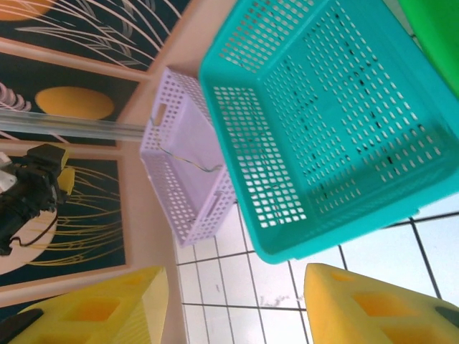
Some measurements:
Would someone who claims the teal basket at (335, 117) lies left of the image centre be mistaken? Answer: Yes
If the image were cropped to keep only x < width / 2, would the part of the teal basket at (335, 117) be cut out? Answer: Yes
